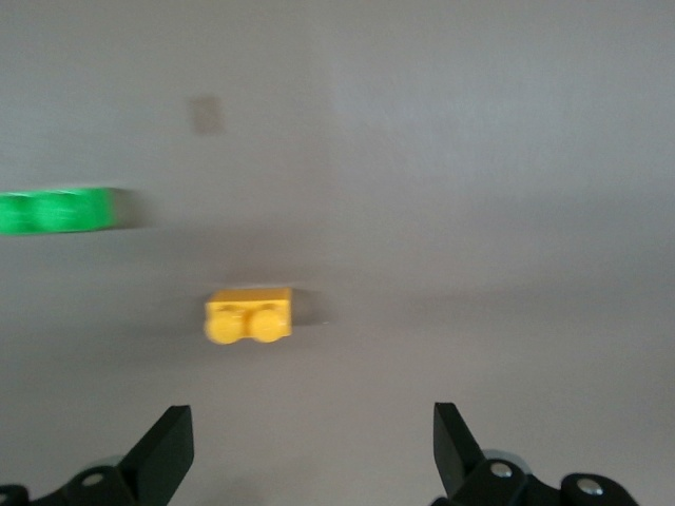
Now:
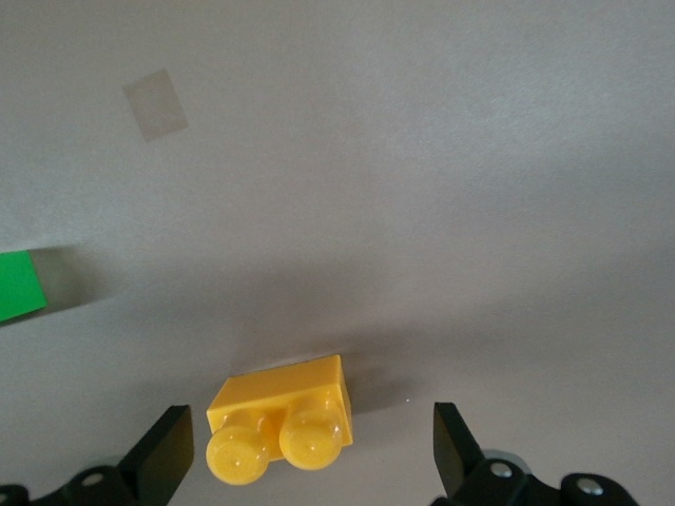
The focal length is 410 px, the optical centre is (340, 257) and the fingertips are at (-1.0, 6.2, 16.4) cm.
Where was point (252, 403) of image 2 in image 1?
[234, 302]
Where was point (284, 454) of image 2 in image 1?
[249, 331]
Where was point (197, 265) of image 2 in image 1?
[215, 216]
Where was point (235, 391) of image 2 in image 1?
[225, 296]
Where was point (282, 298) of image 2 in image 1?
[263, 246]
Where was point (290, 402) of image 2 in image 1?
[256, 306]
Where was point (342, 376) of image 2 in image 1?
[291, 299]
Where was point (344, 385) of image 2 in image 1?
[291, 304]
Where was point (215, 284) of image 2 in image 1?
[224, 229]
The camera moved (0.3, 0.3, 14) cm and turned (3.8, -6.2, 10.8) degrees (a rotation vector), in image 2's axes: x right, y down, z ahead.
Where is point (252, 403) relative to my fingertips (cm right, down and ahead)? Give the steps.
Match in image 1: (234, 302)
Lens distortion: small
Without the rotation = (234, 302) rotated by (-3.8, 6.2, -10.8) degrees = (292, 343)
Parallax in y = 343 - 403 = -60 px
Pixels from centre = 343 - 257 = 86 px
Depth = (focal length × move down - pixels from centre × move ahead) / parallax = (410 × 0.3 - 86 × 14) / (-60) = (123 - 1204) / (-60) = -1081 / (-60) = 18.0 cm
Right of the camera = (x - centre x) × depth / focal length = (252 - 340) × 18.0 / 410 = -3.9 cm
Down from the camera = (y - centre y) × depth / focal length = (403 - 257) × 18.0 / 410 = 6.4 cm
Offset = (right, down, depth) - fingertips = (-3.9, 6.4, 18.0) - (-1.0, 6.2, 16.4) = (-2.9, 0.2, 1.6) cm
Would the fingertips close on that exact spot? no
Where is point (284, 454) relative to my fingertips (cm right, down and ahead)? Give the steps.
Match in image 1: (249, 331)
Lens distortion: small
Without the rotation = (249, 331) rotated by (-3.8, 6.2, -10.8) degrees = (311, 370)
Parallax in y = 370 - 454 = -84 px
Pixels from centre = 370 - 257 = 113 px
Depth = (focal length × move down - pixels from centre × move ahead) / parallax = (410 × 0.3 - 113 × 14) / (-84) = (123 - 1582) / (-84) = -1459 / (-84) = 17.4 cm
Right of the camera = (x - centre x) × depth / focal length = (284 - 340) × 17.4 / 410 = -2.4 cm
Down from the camera = (y - centre y) × depth / focal length = (454 - 257) × 17.4 / 410 = 8.4 cm
Offset = (right, down, depth) - fingertips = (-2.4, 8.4, 17.4) - (-1.0, 6.2, 16.4) = (-1.4, 2.2, 1.0) cm
Would the fingertips close on that exact spot? no
